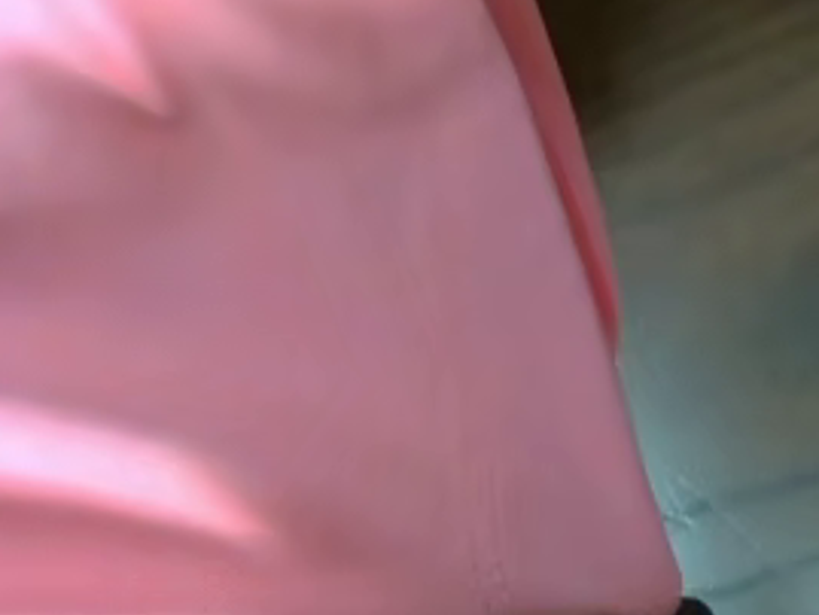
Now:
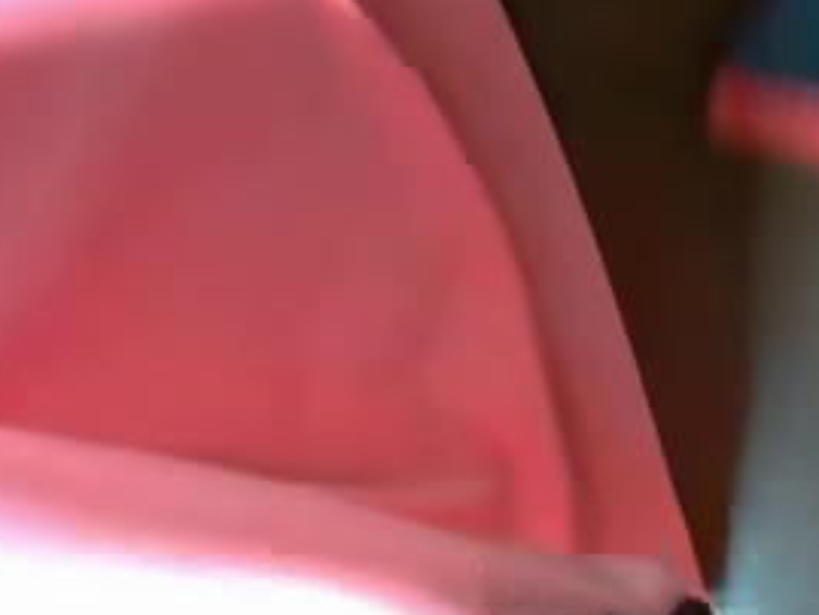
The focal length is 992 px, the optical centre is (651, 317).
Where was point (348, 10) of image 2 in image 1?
out of view
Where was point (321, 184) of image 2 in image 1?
out of view
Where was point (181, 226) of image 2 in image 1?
out of view
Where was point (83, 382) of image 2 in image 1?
out of view
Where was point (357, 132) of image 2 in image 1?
out of view
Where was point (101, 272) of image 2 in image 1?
out of view
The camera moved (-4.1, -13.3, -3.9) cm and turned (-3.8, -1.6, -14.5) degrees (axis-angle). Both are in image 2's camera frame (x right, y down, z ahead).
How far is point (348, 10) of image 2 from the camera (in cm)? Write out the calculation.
Match in image 1: out of view, so can't triangulate
Estimated depth ≈ 19.2 cm
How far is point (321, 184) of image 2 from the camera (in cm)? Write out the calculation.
Match in image 1: out of view, so can't triangulate
Estimated depth ≈ 20.2 cm
